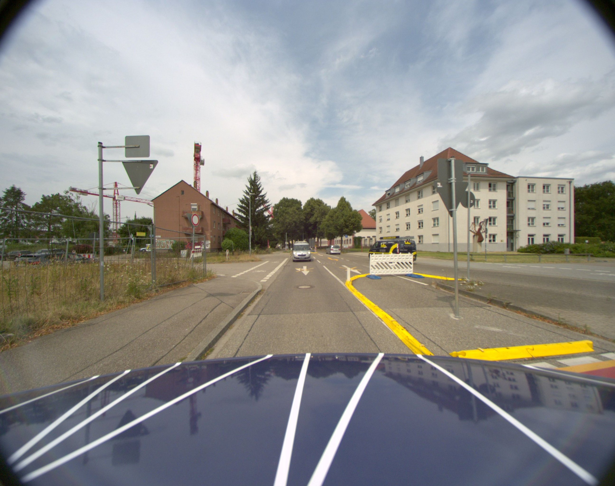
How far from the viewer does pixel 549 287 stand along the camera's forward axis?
8079 mm

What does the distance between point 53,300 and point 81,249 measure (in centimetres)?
3998

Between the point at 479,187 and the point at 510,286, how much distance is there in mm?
33652

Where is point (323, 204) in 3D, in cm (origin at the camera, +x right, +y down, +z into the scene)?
(428, -1187, 6259)

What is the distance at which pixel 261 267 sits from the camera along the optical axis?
54.4 feet

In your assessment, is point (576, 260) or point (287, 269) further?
point (576, 260)

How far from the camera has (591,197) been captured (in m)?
55.3

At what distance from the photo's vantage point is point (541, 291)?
7.37 metres

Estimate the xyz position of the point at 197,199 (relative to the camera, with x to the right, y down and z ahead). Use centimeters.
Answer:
(-1981, -809, 3839)

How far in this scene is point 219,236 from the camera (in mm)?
45178

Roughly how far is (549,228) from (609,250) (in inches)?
438

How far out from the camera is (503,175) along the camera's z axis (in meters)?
33.9

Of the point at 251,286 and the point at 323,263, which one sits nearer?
the point at 251,286

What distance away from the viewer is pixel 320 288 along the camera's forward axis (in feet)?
27.5

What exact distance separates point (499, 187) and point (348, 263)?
106 ft

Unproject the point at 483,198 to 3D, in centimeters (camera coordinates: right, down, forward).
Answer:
(2723, -732, 3359)

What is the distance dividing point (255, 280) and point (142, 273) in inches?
191

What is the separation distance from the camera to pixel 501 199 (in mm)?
34066

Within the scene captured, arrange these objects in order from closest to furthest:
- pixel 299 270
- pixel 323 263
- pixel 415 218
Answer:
pixel 299 270
pixel 323 263
pixel 415 218

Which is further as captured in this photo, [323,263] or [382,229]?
[382,229]

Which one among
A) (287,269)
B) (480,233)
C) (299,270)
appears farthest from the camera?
(480,233)

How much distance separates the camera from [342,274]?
11.9m

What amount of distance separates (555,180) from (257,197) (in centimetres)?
5443
